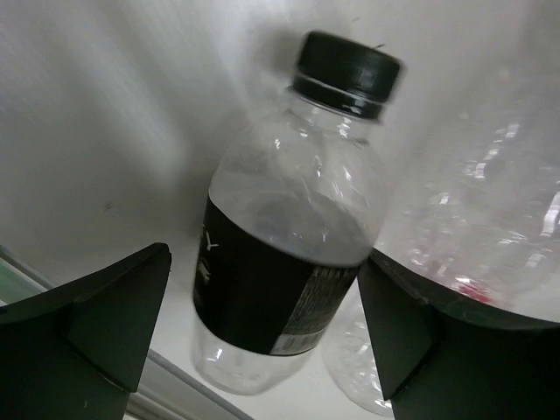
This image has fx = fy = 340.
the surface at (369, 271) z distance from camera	12.8 centimeters
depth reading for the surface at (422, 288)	9.4 centimeters
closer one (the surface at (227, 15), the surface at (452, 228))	the surface at (227, 15)
